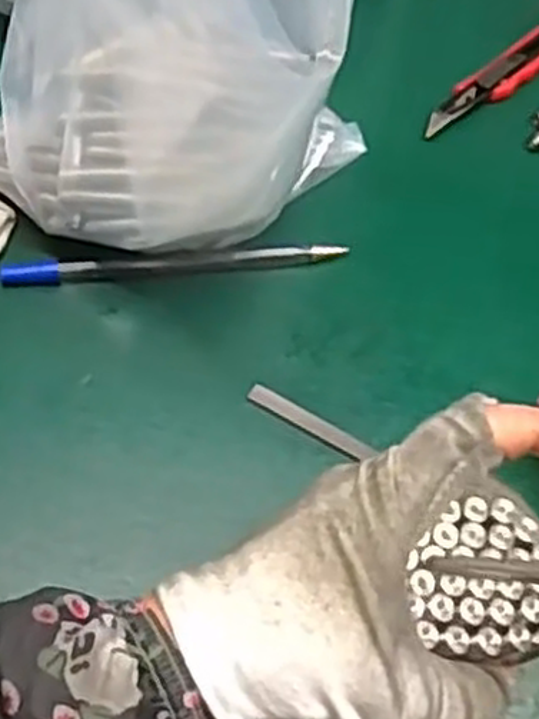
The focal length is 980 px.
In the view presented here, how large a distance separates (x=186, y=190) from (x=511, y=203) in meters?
0.165

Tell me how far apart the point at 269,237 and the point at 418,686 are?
0.203 meters

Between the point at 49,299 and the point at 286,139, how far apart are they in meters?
0.122

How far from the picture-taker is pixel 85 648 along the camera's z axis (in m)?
0.257

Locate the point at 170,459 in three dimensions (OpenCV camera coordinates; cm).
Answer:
(-3.7, 3.7, 36.1)

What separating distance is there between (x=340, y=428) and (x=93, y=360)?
9.9 cm

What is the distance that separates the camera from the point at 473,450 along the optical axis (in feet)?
0.922

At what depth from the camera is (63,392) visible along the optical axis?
37.3 cm

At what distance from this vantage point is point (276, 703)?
27.1 centimetres

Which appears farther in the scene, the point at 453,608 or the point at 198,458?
the point at 198,458

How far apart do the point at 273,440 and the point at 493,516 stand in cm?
9.6

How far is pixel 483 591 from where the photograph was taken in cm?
28.5

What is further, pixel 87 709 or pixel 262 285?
pixel 262 285

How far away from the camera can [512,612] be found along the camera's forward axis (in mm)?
282

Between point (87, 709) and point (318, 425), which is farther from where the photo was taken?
point (318, 425)

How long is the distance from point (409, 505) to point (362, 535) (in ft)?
0.051

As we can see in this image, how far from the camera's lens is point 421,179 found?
44.2cm

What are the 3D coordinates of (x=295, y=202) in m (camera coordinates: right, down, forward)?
(0.011, -0.069, 0.426)

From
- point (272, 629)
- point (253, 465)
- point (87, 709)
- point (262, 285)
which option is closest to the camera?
point (87, 709)

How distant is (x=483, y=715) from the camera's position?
279 mm

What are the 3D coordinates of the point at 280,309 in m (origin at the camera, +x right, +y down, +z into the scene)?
(0.004, -0.021, 0.401)

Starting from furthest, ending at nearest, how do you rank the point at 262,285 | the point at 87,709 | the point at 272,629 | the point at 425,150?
the point at 425,150 → the point at 262,285 → the point at 272,629 → the point at 87,709

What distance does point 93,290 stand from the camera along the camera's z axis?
39.9cm
